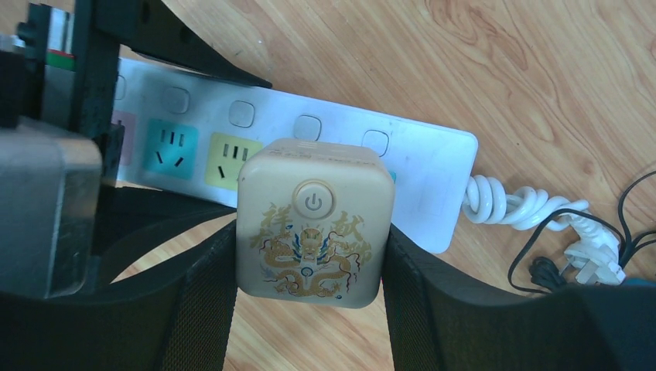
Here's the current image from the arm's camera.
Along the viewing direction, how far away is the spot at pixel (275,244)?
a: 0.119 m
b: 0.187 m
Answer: a
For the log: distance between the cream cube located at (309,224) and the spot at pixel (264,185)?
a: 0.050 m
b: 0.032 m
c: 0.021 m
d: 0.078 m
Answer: c
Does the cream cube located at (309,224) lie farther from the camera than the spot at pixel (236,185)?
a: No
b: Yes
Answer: a
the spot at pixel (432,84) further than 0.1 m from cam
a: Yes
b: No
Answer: a
